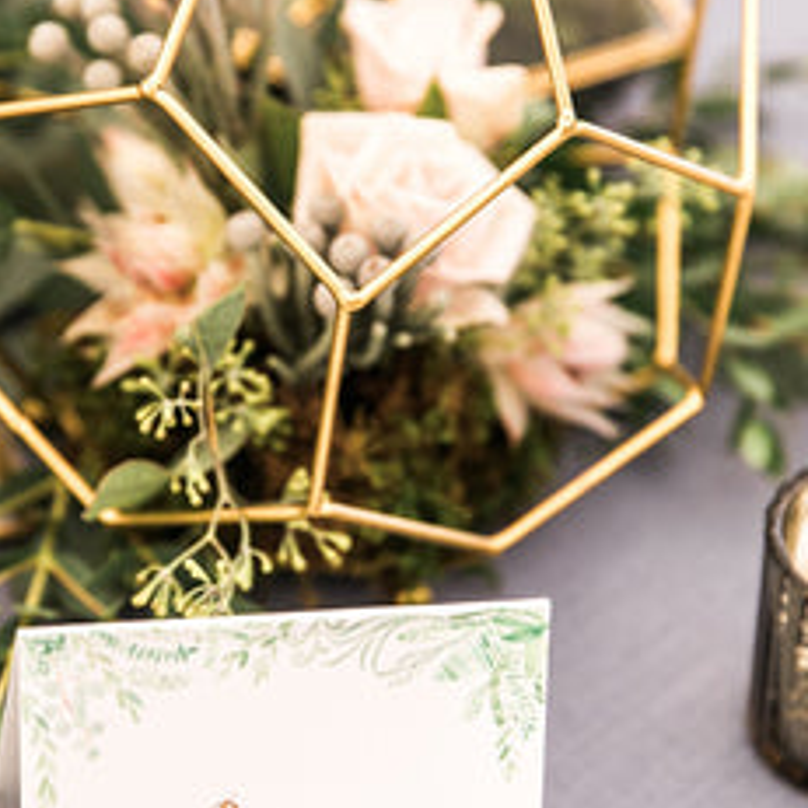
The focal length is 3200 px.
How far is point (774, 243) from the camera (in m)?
0.83
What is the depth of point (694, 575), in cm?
76.1
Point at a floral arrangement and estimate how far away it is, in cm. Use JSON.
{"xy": [358, 208], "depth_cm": 64.9}
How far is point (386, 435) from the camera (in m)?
0.70
